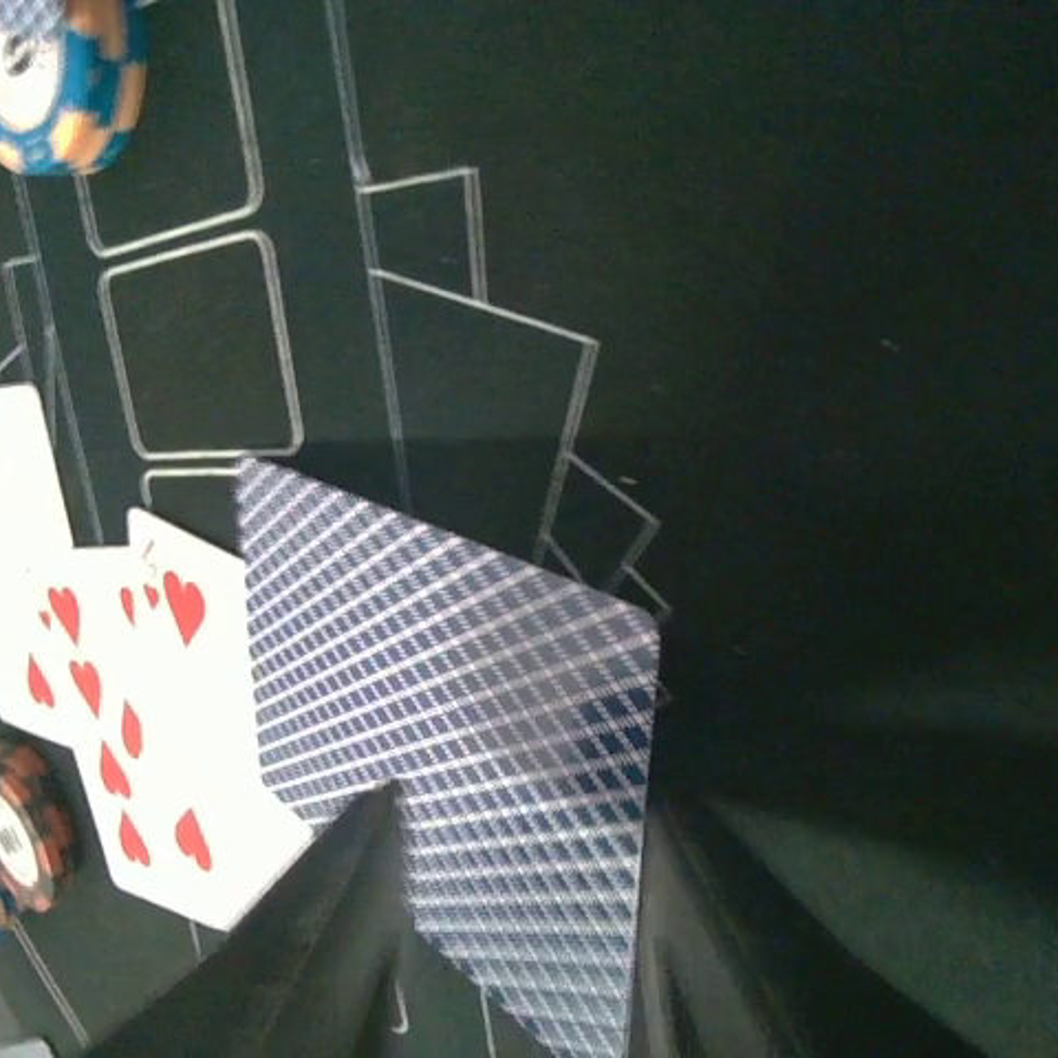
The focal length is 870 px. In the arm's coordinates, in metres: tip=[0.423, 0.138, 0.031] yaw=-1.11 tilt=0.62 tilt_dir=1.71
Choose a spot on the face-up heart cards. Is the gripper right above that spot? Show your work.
Face-up heart cards: pixel (69, 640)
Spot straight below the gripper: (582, 781)
Offset right in the image ≈ -0.136 m
Offset up in the image ≈ -0.015 m (measured in the arm's xy plane; from this camera angle, the point appears above the landing spot)
Image right, in the arm's axes = (cos(yaw), sin(yaw)) = (cos(-1.11), sin(-1.11)) = (0.445, -0.896)
Image up, in the arm's axes = (-sin(yaw), cos(yaw)) = (0.896, 0.445)
Move = offset right × image right + offset up × image up = -0.136 × (0.445, -0.896) + (-0.015) × (0.896, 0.445) = (-0.074, 0.115) m
New position = tip + move = (0.423, 0.138) + (-0.074, 0.115) = (0.349, 0.253) m
Length of the move = √((-0.074)² + 0.115²) = 0.137 m
Lined up (within 0.02 m)? 0.137 ≥ 0.02, so no
